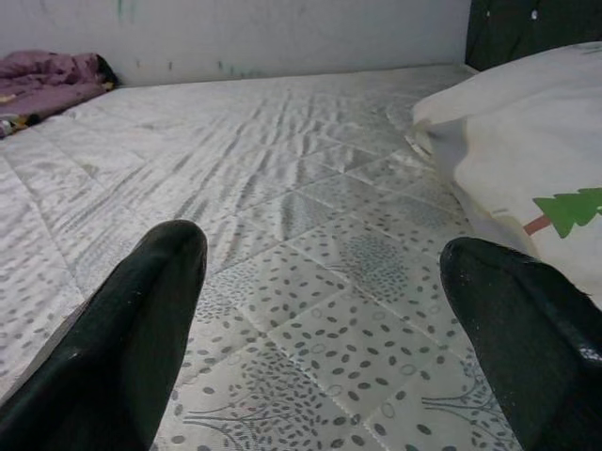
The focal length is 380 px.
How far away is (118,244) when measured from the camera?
0.450m

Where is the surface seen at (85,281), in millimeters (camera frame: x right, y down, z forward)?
(-225, 60, 392)

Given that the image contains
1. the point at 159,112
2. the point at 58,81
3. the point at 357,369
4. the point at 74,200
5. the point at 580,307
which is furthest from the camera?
the point at 58,81

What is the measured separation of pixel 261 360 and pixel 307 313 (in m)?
0.060

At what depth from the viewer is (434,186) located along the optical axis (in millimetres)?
533

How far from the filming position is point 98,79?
1.322 meters

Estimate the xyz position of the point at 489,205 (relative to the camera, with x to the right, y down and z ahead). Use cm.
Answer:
(16.0, -1.6, 32.6)

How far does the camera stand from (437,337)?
29.9cm

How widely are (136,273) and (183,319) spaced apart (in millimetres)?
22

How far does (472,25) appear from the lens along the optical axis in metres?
1.172

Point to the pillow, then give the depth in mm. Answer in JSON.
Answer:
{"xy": [526, 178], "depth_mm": 295}

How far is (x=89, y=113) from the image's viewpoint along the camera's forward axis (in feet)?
3.627

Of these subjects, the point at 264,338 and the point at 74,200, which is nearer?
the point at 264,338

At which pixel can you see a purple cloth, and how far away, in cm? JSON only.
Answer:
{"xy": [52, 75], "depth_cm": 134.1}

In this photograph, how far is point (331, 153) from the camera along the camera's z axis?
0.667 m

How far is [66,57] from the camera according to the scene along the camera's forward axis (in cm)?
132.9

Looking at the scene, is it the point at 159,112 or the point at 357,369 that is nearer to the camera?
the point at 357,369

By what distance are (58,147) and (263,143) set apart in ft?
1.526

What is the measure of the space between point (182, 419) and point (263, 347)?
7.6 cm
